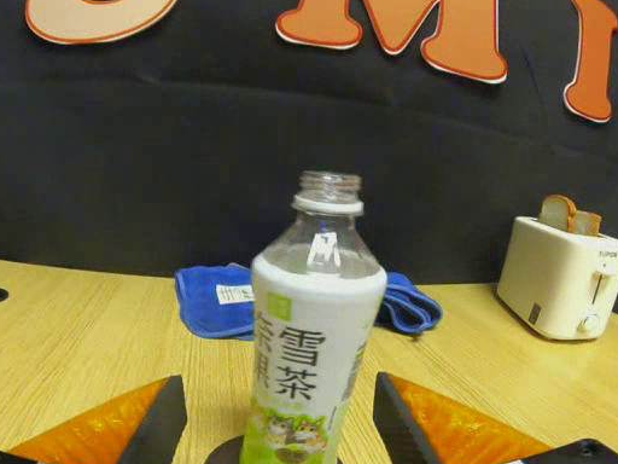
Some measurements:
### Could you work out the distance between the spot at column 369, row 109 and the spot at column 429, row 438 (centimeters)?
Approximately 42.1 centimetres

### Could you work out the distance between the spot at column 362, row 70 and the spot at column 402, row 208 (centimeters)?
Approximately 20.3 centimetres

### Could you work out the distance between the spot at column 406, row 76 and the spot at column 133, row 173 (centimeters)?
Approximately 35.9 centimetres

### How far into the scene is the spot at column 369, row 109, counting from the camera (centimeters)?
Approximately 44.3 centimetres

### How far away from the viewer does the spot at column 362, row 70 sit (centimeters)?
Approximately 42.5 centimetres

